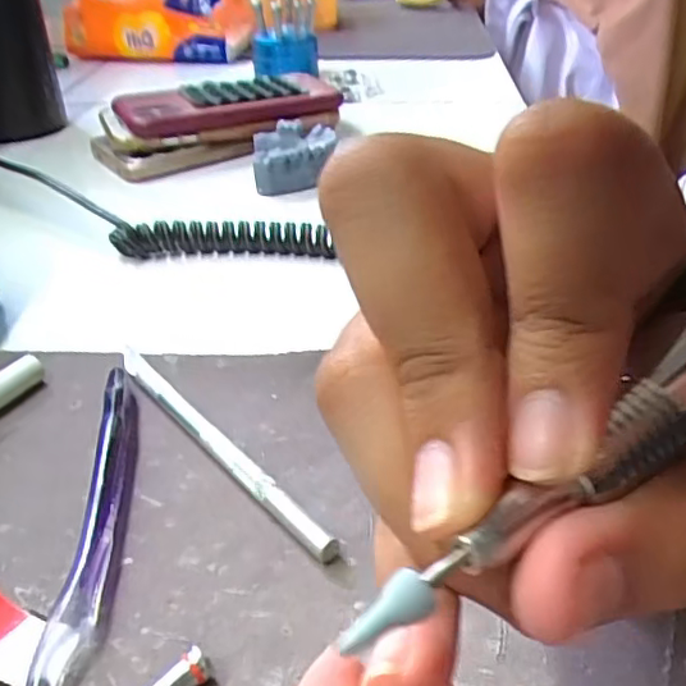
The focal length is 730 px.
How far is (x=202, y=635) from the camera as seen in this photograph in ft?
0.635

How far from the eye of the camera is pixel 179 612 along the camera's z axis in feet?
0.654

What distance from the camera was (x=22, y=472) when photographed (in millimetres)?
246

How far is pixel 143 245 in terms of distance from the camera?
37.0 centimetres

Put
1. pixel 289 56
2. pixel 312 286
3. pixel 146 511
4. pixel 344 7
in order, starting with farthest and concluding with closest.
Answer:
pixel 344 7 → pixel 289 56 → pixel 312 286 → pixel 146 511

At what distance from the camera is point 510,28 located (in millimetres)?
884

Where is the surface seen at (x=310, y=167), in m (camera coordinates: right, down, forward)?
(-0.020, -0.107, 0.442)

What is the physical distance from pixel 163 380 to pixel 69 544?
0.239ft

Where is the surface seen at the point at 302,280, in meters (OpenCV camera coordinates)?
(-0.021, -0.032, 0.379)

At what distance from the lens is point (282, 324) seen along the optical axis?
0.395 m

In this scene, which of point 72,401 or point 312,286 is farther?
point 312,286

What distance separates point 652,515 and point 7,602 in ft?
0.582

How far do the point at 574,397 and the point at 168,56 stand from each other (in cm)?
70.4

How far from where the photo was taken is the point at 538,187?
8.6cm

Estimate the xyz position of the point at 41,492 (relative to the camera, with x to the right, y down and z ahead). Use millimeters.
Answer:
(-99, 49, 239)

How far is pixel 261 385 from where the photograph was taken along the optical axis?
28.2 centimetres

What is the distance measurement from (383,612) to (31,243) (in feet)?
1.266

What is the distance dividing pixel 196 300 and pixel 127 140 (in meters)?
0.143

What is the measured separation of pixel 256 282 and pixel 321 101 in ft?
0.648

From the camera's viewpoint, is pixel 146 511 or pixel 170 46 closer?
pixel 146 511

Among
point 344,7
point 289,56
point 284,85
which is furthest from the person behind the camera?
point 344,7

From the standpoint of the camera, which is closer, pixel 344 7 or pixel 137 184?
pixel 137 184

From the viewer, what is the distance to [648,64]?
81.7cm
